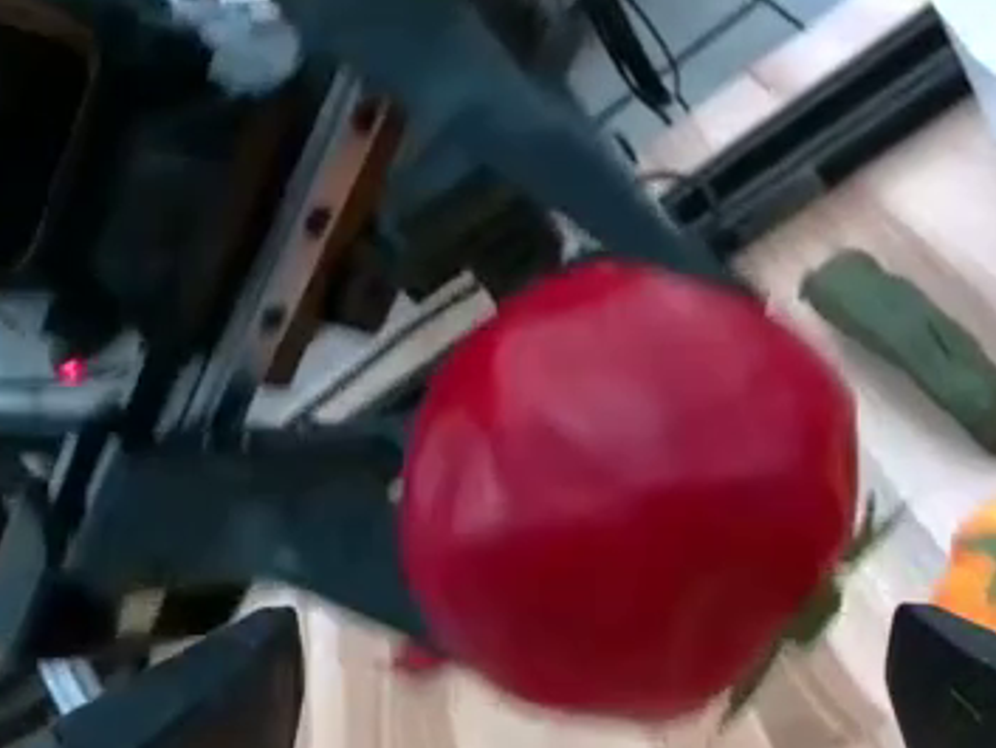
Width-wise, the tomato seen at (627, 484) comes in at 2.2 inches.
